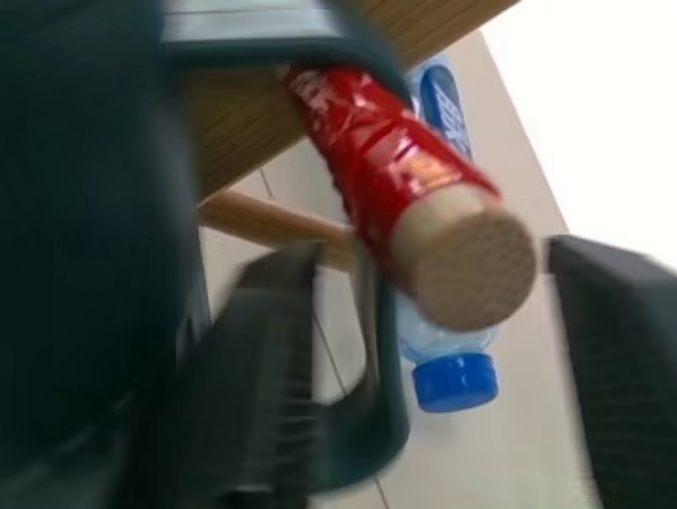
Less than 18 cm between the lens and point <292, 301>? True or false?
Answer: True
Estimate the camera's range to point <311, 44>. Report lengths in centimeters. Answer in a sentence.
Answer: Point <311, 44> has a depth from the camera of 8.9 cm.
Does point <205, 25> appear closer to the camera than point <280, 375> in this picture? True or false?
Answer: False
Is point <471, 210> or is point <328, 72> the farther one from the camera? Answer in a sentence.
Answer: When point <471, 210> and point <328, 72> are compared by camera distance, the farther is point <328, 72>.
For the log: distance between point <292, 301> and point <311, 44> (centimeters)? Answer in a sentence.
Answer: Measured point to point, point <292, 301> and point <311, 44> are 3.2 cm apart.
